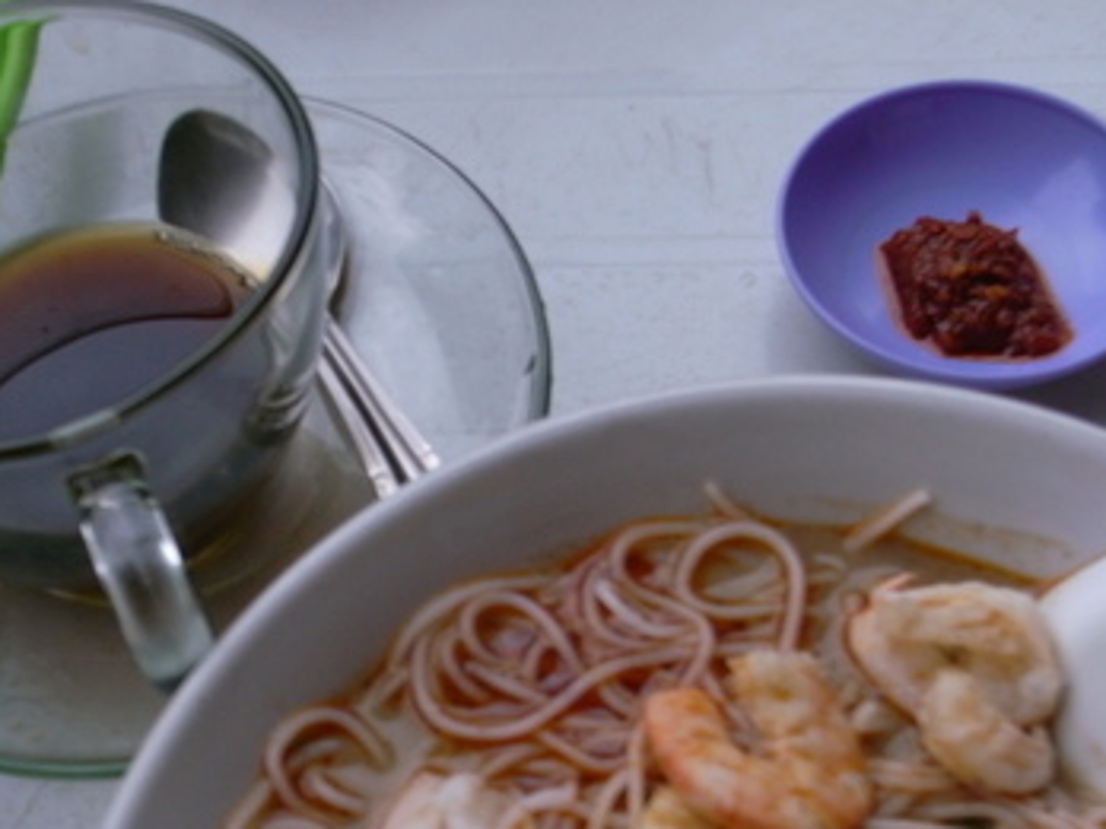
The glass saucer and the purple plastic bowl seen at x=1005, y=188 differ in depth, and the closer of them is the glass saucer.
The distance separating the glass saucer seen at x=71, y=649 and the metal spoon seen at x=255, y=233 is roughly 8.3 centimeters.
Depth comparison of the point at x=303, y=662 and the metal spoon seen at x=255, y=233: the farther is the metal spoon seen at x=255, y=233.
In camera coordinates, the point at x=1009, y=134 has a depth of 38.9 centimeters.
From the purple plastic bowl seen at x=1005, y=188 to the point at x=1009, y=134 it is 1.0 centimeters.
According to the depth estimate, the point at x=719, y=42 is 41.6 centimeters from the camera.
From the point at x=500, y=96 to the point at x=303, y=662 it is 16.4 centimeters.
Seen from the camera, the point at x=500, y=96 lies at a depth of 41.1 centimeters.
